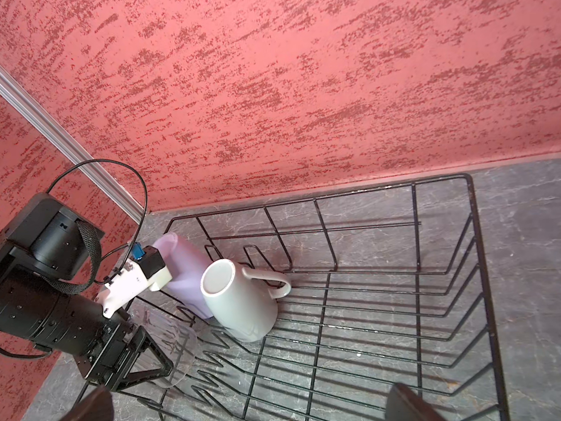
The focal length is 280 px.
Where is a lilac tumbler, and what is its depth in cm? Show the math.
Pixel: (188, 261)
Edge pixels: (171, 293), (203, 253)
Size in pixels = √((203 − 171)² + (293 − 253)²) = 51 px
Physical size ≈ 7.4 cm
Depth = focal length × physical size ÷ size in pixels = 280 × 7.4 ÷ 51 = 40.6 cm
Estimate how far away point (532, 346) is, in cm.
27.7
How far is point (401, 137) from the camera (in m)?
0.443
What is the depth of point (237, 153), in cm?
57.9
